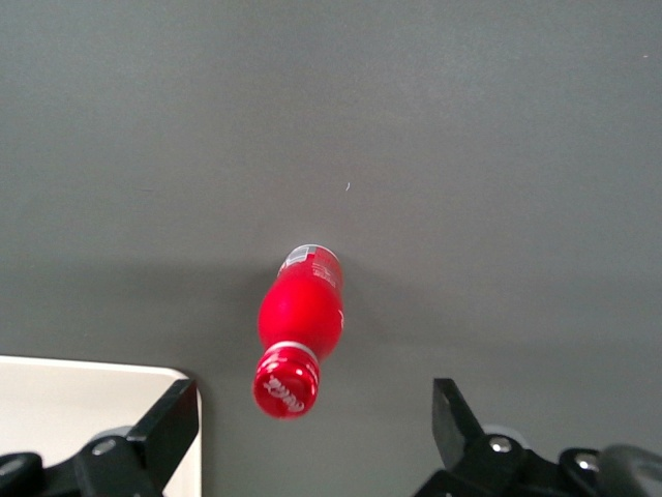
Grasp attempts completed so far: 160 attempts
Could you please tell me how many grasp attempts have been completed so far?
160 attempts
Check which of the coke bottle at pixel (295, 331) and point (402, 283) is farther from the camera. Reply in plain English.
Point (402, 283) is more distant.
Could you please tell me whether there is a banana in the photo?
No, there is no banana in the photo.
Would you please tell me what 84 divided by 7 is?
84 divided by 7 is 12.
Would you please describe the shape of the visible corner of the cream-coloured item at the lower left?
The visible corner is rounded.
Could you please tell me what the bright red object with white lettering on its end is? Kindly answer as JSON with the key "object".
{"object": "bottle"}
